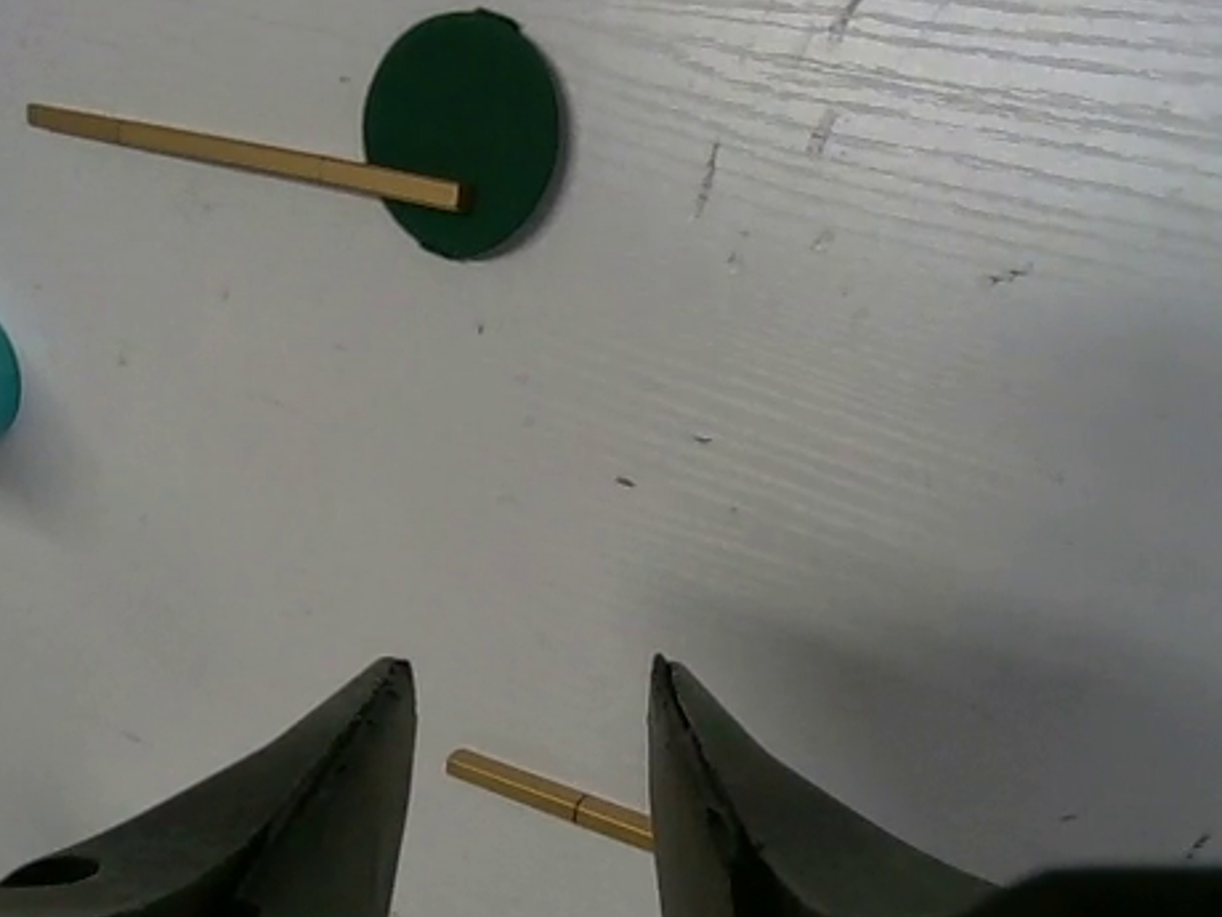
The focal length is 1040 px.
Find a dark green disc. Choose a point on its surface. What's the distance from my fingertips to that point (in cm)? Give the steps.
Where the fingertips would meet: at (530, 682), depth ≈ 14.9 cm
Dark green disc: at (463, 104), depth ≈ 23.5 cm
Forward = object depth - fingertip depth = 23.5 - 14.9 = 8.6 cm
Right of the fingertips ≈ -1.9 cm
Down from the fingertips ≈ -12.1 cm
Distance = √(forward² + right² + down²) = √(8.6² + (-1.9)² + (-12.1)²) = 15.0 cm
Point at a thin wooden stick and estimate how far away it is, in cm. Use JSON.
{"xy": [370, 179], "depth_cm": 24.4}
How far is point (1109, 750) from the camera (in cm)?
21.3
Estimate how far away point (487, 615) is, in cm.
27.5
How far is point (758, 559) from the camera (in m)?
0.24
